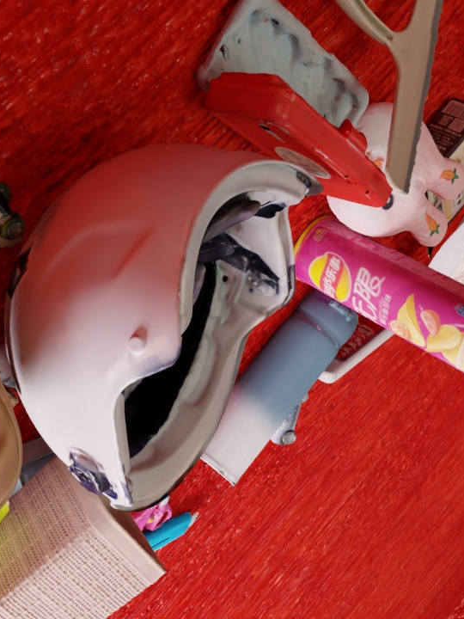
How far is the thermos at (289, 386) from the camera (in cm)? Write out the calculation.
Edges: (327, 296), (226, 480)
Actual size parallel to the image plane ≈ 21.4 cm
Size in pixels = √((327 − 226)² + (480 − 296)²) = 210 px
Focal length ≈ 790 px
Distance from the camera = focal length × actual size / size in pixels = 790 × 21.4 / 210 = 80.5 cm
